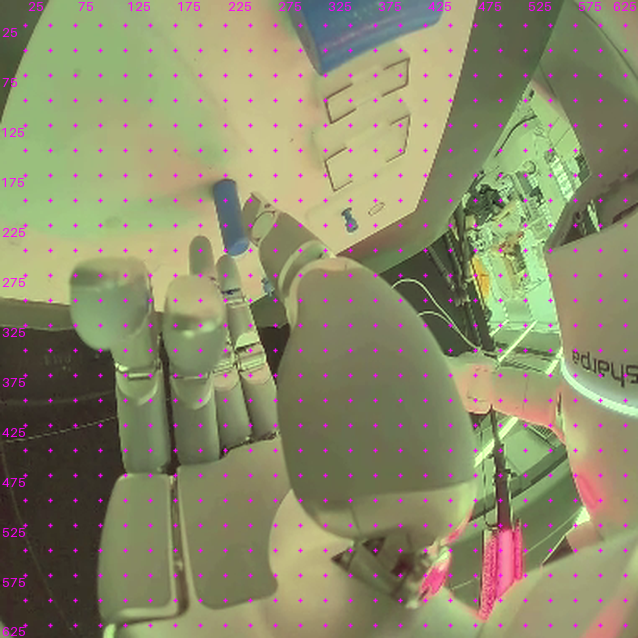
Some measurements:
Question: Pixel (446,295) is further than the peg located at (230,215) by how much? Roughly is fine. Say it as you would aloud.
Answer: Sixty-one centimetres.

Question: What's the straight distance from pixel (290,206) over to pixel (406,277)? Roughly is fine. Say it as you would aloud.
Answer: Sixty-five centimetres.

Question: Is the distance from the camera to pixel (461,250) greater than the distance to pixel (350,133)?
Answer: Yes.

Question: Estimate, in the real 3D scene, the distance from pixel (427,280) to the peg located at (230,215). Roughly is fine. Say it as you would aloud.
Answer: Seventy-six centimetres.

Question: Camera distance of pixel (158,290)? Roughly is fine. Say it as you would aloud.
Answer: Twenty-one centimetres.

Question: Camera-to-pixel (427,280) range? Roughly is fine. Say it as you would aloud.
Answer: Seventy-five centimetres.

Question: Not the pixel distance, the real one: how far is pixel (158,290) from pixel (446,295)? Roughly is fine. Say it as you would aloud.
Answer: Eighty-two centimetres.

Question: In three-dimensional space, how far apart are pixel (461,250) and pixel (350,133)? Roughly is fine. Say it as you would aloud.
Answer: Seventy-four centimetres.

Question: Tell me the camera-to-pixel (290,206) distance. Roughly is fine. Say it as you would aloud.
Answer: Twenty centimetres.

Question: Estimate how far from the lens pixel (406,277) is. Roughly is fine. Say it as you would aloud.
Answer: Seventy-six centimetres.

